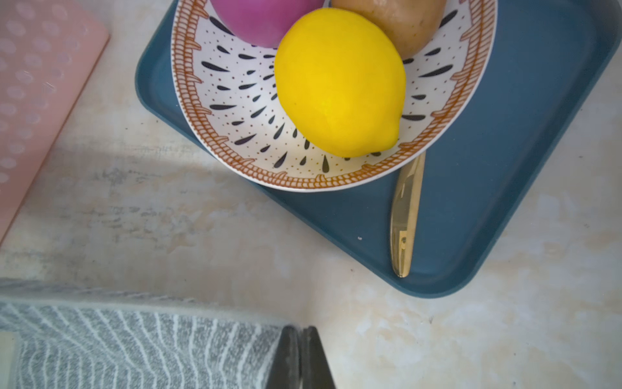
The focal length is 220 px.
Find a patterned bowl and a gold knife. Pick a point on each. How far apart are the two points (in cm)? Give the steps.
Patterned bowl: pixel (235, 117), depth ~ 16.5 cm
Gold knife: pixel (405, 216), depth ~ 15.2 cm
Difference in the image plane ~ 14.1 cm
Depth difference = 16.5 - 15.2 = 1.3 cm
Total distance = sqrt(difference in the image plane**2 + depth difference**2) = sqrt(14.1**2 + 1.3**2) = 14.2 cm
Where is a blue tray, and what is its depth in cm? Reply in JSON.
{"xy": [488, 169], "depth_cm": 15.1}
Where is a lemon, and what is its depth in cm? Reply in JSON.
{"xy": [339, 85], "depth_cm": 10.8}
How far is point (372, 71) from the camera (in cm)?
10.7
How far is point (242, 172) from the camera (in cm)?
13.9
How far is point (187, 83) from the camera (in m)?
0.156
